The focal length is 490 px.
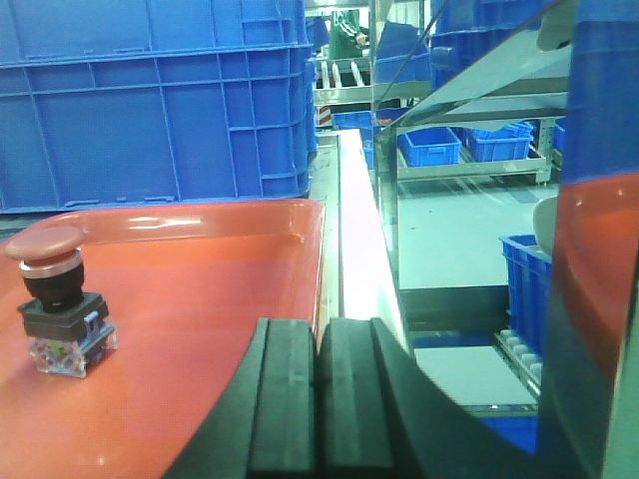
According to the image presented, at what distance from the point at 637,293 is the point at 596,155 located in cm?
4.4

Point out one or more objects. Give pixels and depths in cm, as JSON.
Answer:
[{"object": "tray", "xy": [221, 300], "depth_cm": 34.5}]

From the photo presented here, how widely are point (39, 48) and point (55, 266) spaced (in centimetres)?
36.2

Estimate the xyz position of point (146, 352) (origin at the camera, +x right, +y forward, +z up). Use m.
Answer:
(-0.100, 0.289, -0.074)

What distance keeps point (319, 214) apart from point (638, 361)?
0.949ft

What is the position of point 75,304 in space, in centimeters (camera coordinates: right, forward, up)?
(-13.2, 26.9, -4.3)

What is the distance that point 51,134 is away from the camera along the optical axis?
21.20 inches

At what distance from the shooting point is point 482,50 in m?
0.272

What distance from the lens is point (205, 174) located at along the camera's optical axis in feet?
1.795

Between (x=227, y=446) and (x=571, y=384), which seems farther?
(x=571, y=384)

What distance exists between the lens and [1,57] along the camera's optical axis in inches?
20.23

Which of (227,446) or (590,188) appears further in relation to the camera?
(590,188)

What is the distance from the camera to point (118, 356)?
0.939 ft

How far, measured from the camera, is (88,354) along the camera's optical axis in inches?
10.67

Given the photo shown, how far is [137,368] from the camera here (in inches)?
10.79

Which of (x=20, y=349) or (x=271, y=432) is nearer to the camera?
(x=271, y=432)

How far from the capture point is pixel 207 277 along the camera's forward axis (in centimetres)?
38.2

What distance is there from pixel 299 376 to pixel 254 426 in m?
0.015
